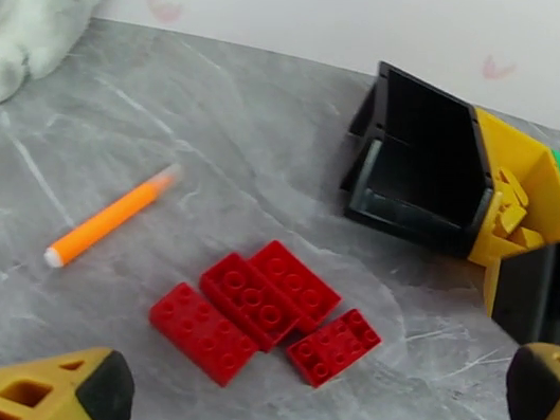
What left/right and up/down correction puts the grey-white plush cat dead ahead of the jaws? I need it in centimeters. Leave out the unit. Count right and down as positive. [-25.7, -6.8]
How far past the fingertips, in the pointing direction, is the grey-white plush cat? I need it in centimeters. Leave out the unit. 23.4
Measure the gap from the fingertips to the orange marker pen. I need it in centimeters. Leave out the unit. 24.1
